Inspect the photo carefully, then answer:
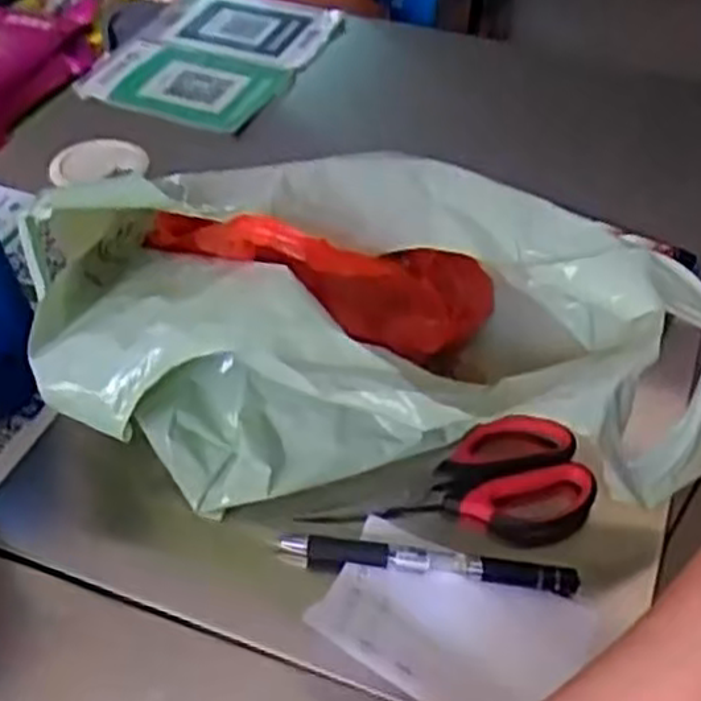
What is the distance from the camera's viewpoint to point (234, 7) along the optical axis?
0.92 m

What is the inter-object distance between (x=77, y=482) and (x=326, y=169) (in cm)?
21.8

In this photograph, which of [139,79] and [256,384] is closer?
[256,384]

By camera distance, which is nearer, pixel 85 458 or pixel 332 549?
pixel 332 549

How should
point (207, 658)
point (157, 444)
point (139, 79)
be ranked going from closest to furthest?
point (207, 658)
point (157, 444)
point (139, 79)

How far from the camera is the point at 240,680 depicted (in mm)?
392

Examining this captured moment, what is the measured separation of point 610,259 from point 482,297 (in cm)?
10.6

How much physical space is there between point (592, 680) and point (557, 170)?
832mm

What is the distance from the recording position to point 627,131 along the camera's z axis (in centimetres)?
102.9

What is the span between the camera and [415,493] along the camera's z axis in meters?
0.46

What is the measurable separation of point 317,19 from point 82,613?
0.66 metres

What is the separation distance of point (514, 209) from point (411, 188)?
55 mm

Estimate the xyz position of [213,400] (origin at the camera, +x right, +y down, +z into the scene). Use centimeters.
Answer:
(-7.0, 2.5, 46.7)

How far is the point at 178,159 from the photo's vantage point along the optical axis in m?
0.74

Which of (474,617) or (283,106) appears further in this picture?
(283,106)

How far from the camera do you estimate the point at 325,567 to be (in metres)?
0.44

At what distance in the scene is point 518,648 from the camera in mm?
401

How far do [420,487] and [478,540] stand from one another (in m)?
0.04

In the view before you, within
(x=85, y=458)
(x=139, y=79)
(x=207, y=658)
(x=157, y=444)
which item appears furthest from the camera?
(x=139, y=79)

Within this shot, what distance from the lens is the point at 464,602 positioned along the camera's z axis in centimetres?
41.9

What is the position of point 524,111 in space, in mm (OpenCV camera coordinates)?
(193, -265, 1059)

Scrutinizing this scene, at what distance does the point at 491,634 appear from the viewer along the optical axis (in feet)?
1.33

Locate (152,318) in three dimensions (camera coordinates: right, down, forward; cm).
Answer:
(-9.0, -1.4, 42.1)
